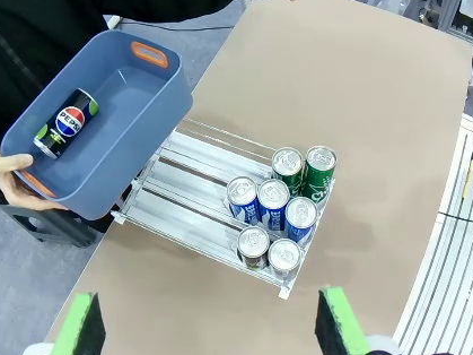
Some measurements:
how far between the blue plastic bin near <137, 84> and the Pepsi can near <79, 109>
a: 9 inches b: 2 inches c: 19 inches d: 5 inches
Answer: d
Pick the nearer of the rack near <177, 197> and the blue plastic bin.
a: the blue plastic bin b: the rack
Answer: a
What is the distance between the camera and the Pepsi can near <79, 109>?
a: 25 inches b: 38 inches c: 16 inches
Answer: a
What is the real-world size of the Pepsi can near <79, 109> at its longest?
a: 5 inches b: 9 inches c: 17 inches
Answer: a
